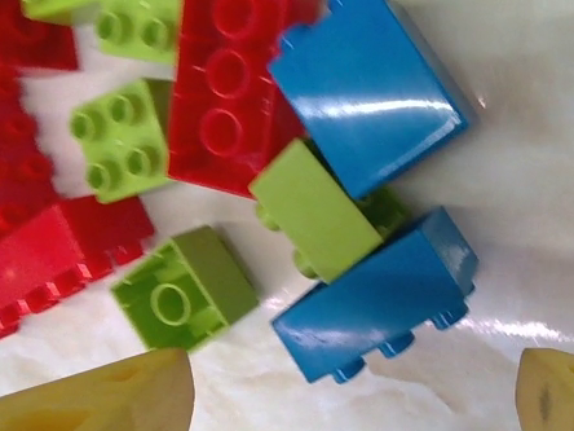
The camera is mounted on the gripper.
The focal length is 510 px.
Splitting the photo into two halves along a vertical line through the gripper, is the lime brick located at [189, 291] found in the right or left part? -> Left
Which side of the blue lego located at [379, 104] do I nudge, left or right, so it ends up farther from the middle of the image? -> Left
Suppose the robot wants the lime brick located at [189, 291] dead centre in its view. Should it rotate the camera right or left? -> Left
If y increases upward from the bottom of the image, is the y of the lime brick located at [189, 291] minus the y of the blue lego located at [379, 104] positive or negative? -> Negative
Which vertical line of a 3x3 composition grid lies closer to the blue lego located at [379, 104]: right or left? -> Right
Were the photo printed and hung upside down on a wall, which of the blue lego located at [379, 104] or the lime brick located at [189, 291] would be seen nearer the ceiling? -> The lime brick
